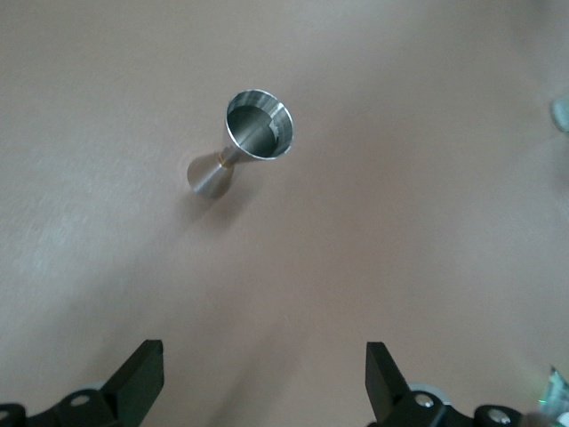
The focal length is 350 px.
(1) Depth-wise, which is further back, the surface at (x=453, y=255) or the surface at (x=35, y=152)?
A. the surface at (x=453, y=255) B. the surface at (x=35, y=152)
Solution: A. the surface at (x=453, y=255)
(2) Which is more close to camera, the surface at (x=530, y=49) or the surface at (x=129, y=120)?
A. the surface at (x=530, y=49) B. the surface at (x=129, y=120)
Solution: B. the surface at (x=129, y=120)
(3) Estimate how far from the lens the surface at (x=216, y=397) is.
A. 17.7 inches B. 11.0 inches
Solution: B. 11.0 inches
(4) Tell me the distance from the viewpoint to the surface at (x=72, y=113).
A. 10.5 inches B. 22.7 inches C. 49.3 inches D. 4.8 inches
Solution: A. 10.5 inches
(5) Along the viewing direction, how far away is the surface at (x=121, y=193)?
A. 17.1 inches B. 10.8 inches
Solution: B. 10.8 inches
